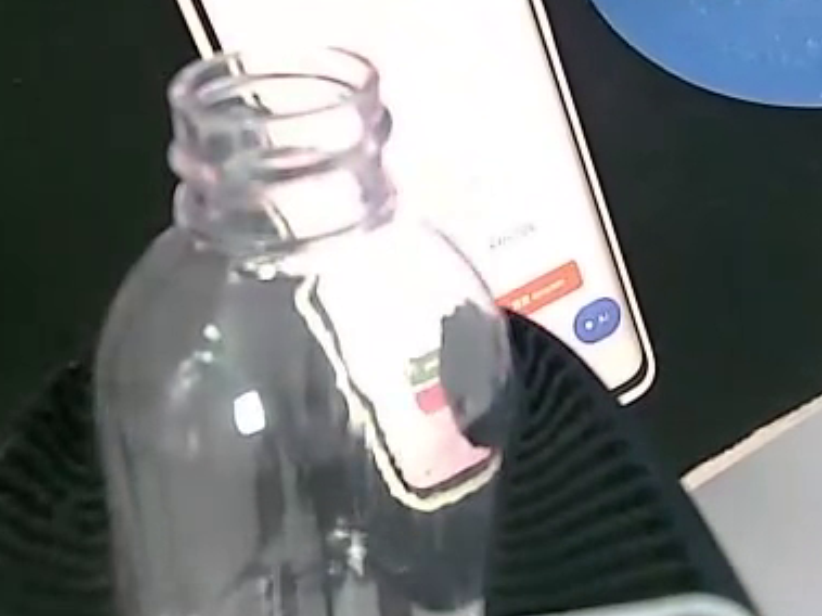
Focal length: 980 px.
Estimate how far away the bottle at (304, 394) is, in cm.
11.2
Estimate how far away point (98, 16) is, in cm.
20.3
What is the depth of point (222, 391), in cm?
10.8
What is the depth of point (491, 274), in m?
0.232
